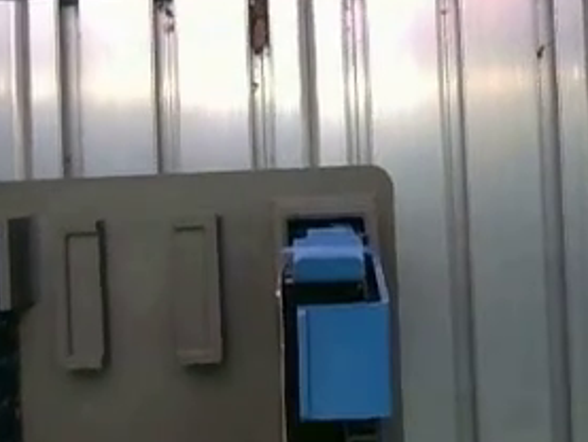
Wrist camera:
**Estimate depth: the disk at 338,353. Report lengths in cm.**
19.3 cm

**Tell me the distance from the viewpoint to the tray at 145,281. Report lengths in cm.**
34.4 cm

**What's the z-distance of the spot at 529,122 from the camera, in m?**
0.347 m

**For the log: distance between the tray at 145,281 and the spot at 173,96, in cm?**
7.8 cm

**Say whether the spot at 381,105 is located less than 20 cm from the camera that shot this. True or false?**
false

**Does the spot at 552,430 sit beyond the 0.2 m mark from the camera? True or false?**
true

